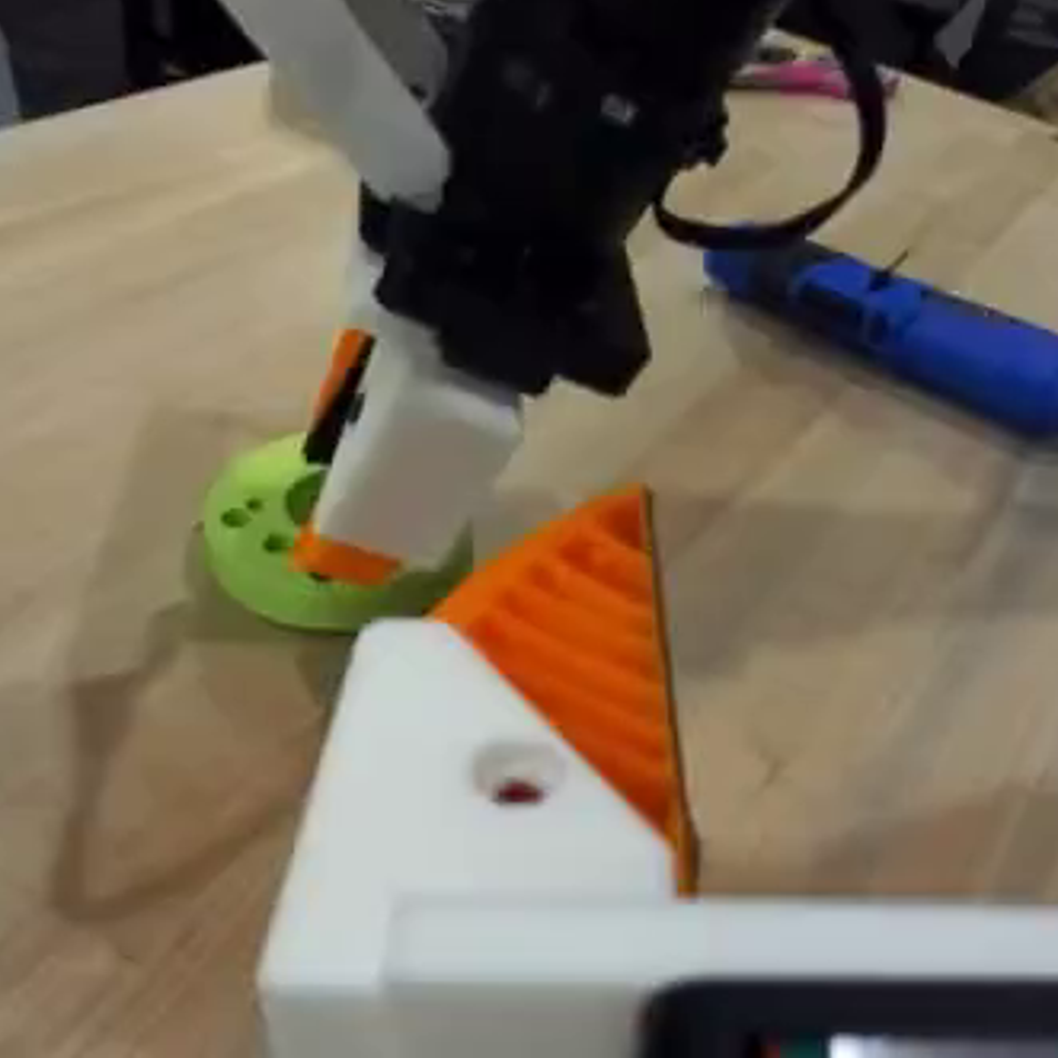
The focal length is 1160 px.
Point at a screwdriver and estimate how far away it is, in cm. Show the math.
Location: (950, 343)
Opposite edges: (912, 380), (951, 296)
Span in the image = sqrt((951 - 912)**2 + (380 - 296)**2) = 93 px
Physical span ~ 4.3 cm
Depth = focal length * physical span / span in the image = 1160 * 4.3 / 93 = 53.6 cm
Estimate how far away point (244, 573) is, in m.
0.364
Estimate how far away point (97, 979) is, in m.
0.278
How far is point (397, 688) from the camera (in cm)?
16.2
